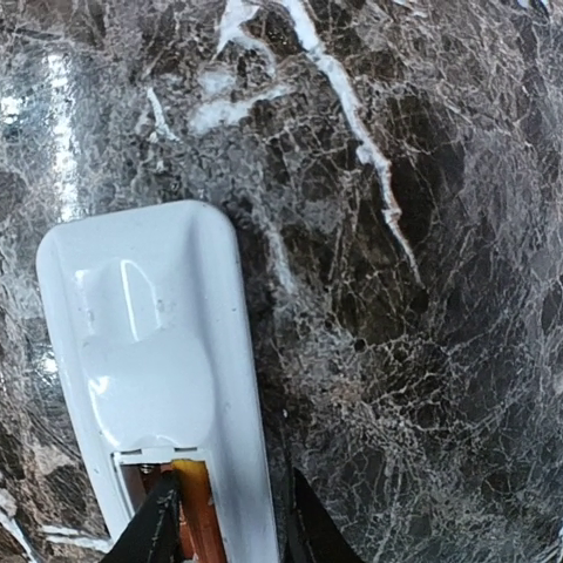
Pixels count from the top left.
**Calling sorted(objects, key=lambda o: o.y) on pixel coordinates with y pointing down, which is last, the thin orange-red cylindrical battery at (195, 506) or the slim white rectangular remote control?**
the thin orange-red cylindrical battery

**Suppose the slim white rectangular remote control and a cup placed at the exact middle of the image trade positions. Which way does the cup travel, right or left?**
left

